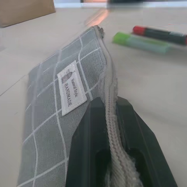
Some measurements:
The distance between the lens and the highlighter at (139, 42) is 0.292 m.
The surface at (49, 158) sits 0.111 m from the camera.
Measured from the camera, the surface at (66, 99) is 0.124 m away.
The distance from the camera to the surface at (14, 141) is 0.164 m.
